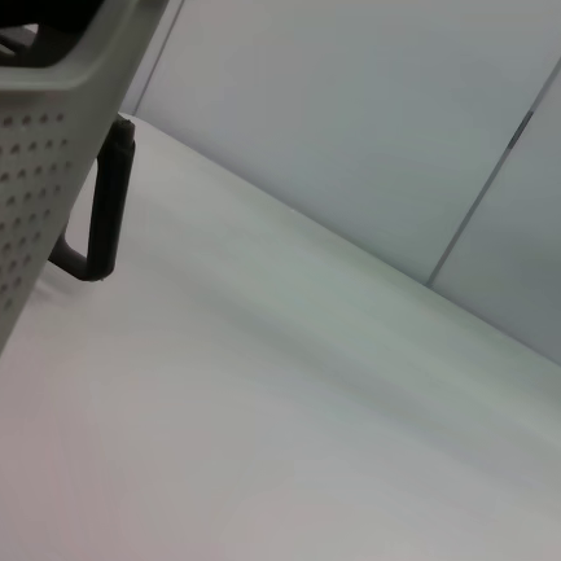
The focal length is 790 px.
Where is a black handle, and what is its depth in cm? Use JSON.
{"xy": [115, 156], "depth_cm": 40.7}
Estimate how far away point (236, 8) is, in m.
0.865
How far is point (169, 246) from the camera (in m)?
0.595
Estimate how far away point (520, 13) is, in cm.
80.7
